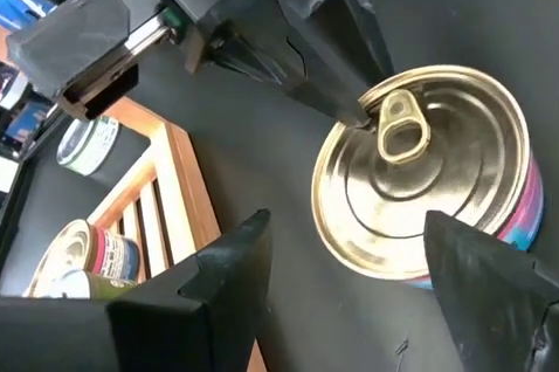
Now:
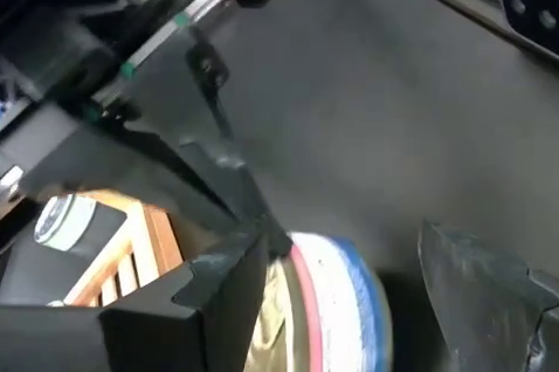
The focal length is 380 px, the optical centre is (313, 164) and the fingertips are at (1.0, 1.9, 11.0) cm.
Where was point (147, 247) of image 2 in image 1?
[171, 171]
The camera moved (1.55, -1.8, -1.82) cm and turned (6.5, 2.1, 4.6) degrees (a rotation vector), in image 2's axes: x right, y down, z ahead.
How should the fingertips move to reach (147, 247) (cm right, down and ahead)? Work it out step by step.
Match in image 1: (171, 171)
Lens distortion: small
Corrected for the turn = (171, 171) rotated by (-6.5, -2.1, -4.6) degrees = (156, 227)
Disparity in y = 227 - 247 = -20 px
Pixels from centre = 227 - 164 = 63 px
Depth = (focal length * move down - pixels from centre * move ahead) / disparity = (380 * (-1.8) - 63 * (-1.82)) / (-20) = (-684 - (-114.66)) / (-20) = -569.34 / (-20) = 28.5 cm
Right of the camera = (x - centre x) * depth / focal length = (147 - 313) * 28.5 / 380 = -12.4 cm
Down from the camera = (y - centre y) * depth / focal length = (247 - 164) * 28.5 / 380 = 6.2 cm
Offset = (right, down, depth) - fingertips = (-12.4, 6.2, 28.5) - (1.0, 1.9, 11.0) = (-13.4, 4.3, 17.5) cm
If I closed now, would that point be between the fingertips? no
